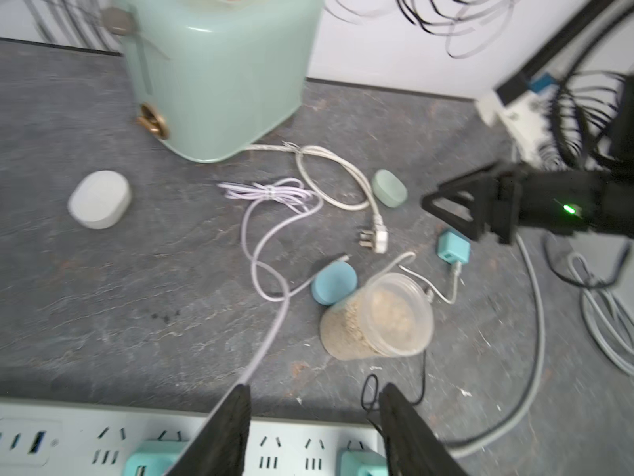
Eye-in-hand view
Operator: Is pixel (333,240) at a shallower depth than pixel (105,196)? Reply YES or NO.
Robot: NO.
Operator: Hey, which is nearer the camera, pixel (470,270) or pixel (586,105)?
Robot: pixel (470,270)
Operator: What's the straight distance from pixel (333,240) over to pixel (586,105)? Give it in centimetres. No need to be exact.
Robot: 64
